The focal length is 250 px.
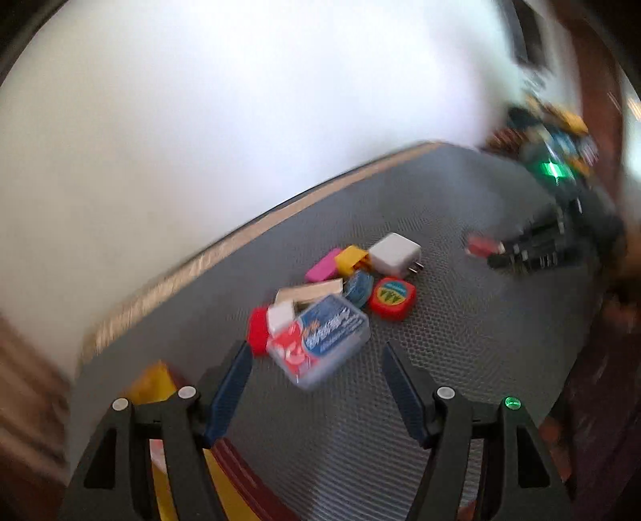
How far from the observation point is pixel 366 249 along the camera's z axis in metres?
0.347

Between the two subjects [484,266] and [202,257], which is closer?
[484,266]

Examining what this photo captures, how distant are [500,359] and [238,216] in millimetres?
543

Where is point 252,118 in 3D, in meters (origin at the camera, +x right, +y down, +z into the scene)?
(-0.129, -0.315, 0.411)

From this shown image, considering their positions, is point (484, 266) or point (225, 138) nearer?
point (484, 266)

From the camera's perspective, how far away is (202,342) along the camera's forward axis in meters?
0.313

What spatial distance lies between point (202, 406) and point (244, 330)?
0.818 ft

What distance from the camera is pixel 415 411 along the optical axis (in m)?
0.070

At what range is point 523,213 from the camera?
0.986ft

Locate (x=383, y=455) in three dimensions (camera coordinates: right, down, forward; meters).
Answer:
(0.055, 0.149, 0.159)

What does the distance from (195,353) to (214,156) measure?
0.375 meters

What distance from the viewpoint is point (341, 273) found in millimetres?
319

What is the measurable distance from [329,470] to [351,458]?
2.2 cm

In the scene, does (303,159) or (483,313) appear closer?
(483,313)

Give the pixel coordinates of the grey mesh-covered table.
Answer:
(441, 361)

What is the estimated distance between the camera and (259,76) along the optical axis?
35.7 cm

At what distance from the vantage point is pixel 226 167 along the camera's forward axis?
45.4 centimetres

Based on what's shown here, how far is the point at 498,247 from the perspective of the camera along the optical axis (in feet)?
0.861
